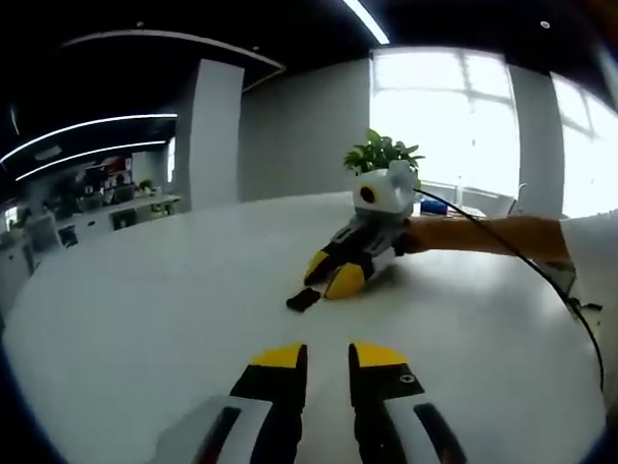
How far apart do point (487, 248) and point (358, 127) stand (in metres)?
2.535

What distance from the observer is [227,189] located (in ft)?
11.023

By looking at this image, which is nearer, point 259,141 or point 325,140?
point 325,140

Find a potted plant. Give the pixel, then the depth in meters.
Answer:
[379,152], 0.897 meters

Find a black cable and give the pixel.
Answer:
[549,278]

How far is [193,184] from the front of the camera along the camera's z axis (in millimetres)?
2862

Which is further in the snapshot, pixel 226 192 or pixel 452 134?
pixel 226 192

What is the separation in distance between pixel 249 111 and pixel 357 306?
426.1cm

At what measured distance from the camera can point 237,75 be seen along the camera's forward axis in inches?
109.35

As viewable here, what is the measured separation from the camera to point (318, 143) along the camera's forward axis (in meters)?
2.789

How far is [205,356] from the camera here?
15.3cm

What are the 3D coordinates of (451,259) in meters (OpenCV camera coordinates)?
(0.290, 0.054, 0.367)

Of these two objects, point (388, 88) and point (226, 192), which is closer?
point (388, 88)

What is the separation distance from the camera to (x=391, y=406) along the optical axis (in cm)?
4.9

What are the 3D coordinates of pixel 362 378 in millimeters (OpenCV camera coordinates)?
(21, 59, 71)

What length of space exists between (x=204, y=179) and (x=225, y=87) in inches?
61.77

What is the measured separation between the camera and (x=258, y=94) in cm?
332.2

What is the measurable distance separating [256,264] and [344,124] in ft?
8.603

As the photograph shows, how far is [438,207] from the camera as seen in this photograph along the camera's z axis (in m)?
0.841
